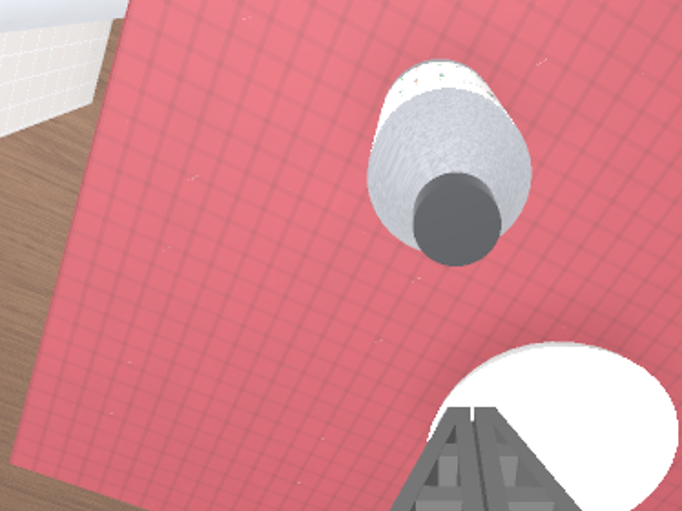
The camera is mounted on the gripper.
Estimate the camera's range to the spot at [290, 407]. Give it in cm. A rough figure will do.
46 centimetres

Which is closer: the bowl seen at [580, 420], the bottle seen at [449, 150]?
the bottle

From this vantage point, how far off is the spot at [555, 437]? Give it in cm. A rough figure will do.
44 centimetres

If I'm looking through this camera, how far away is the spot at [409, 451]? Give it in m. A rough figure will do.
0.46 metres

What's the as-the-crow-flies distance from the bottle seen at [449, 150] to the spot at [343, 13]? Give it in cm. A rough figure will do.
16 centimetres

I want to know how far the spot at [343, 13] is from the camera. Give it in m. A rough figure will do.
0.34 metres

